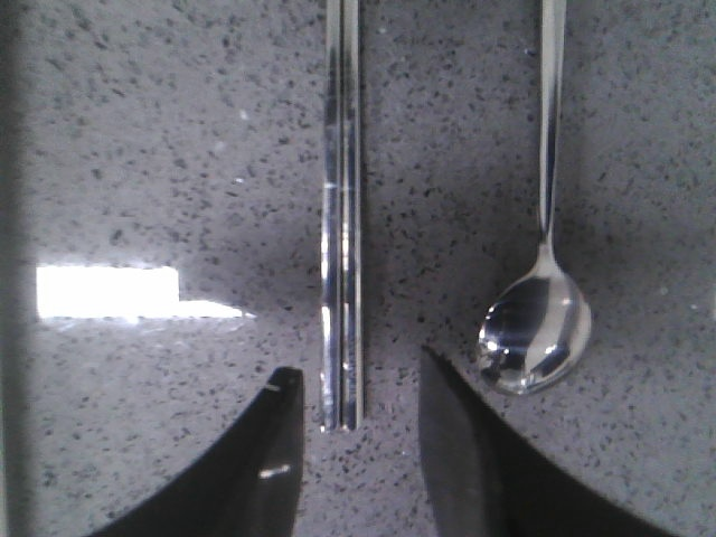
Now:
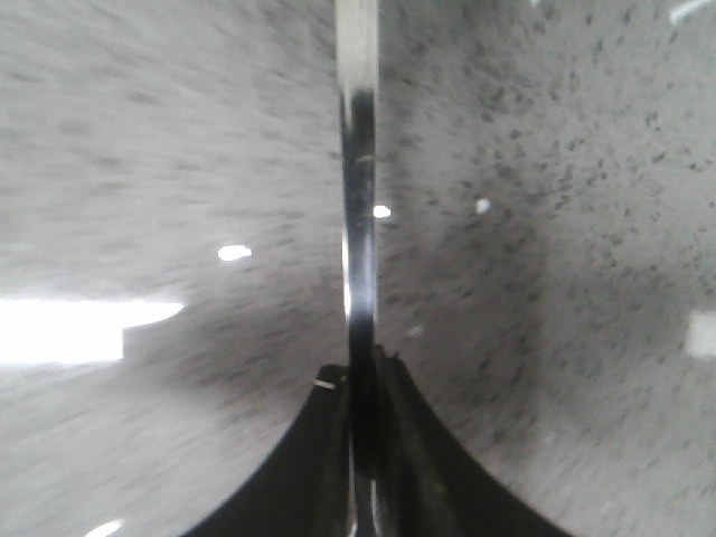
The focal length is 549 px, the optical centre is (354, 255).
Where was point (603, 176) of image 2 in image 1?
[707, 14]
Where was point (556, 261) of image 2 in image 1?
[667, 86]
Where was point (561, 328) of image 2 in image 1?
[668, 145]
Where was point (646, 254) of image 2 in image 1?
out of view
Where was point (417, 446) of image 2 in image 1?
on the gripper
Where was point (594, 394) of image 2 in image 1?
[693, 203]
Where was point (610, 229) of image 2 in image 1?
[712, 60]
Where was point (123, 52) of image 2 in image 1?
out of view
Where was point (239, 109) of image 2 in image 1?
out of view
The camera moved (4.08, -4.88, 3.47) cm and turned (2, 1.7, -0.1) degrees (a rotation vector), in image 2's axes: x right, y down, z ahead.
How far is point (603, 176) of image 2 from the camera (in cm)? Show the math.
Match in image 1: (707, 14)
Lens distortion: small
Corrected for the turn = (707, 14) rotated by (-2, -1.7, 0.1) degrees = (680, 41)
Shift in y = 41 - 176 = -135 px
Pixels from centre = 41 - 255 = -214 px
Depth = (focal length × move down - pixels from centre × move ahead) / shift = (549 × (-4.88) - (-214) × 3.47) / (-135) = (-2679.12 - (-742.58)) / (-135) = -1936.54 / (-135) = 14.3 cm
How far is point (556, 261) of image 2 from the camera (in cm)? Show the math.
Match in image 1: (667, 86)
Lens distortion: small
Corrected for the turn = (667, 86) rotated by (-2, -1.7, 0.1) degrees = (643, 110)
Shift in y = 110 - 261 = -151 px
Pixels from centre = 110 - 255 = -145 px
Depth = (focal length × move down - pixels from centre × move ahead) / shift = (549 × (-4.88) - (-145) × 3.47) / (-151) = (-2679.12 - (-503.15)) / (-151) = -2175.97 / (-151) = 14.4 cm
